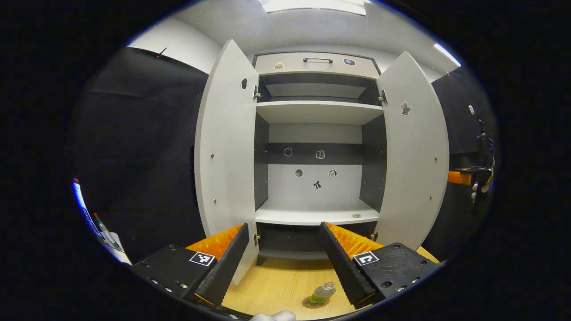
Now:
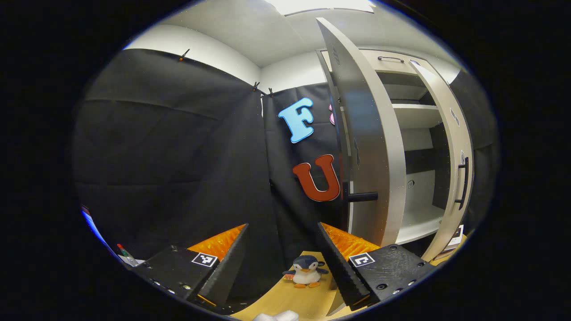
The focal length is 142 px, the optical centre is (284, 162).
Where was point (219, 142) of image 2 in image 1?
[175, 126]
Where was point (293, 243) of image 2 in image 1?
hidden
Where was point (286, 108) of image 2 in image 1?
hidden
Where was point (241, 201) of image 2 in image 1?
[189, 177]
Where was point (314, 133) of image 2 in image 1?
hidden
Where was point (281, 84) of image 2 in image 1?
hidden
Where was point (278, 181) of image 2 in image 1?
hidden
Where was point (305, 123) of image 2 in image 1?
hidden
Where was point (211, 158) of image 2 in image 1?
[168, 138]
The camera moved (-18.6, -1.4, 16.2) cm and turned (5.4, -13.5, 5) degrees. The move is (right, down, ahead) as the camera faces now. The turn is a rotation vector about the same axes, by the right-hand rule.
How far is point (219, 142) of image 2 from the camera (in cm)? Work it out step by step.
Match in image 1: (175, 126)
Lens distortion: too large to triangulate
Estimated depth ~ 71.9 cm
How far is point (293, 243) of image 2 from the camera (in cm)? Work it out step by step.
Match in image 1: hidden, so can't triangulate
Estimated depth ~ 102.6 cm
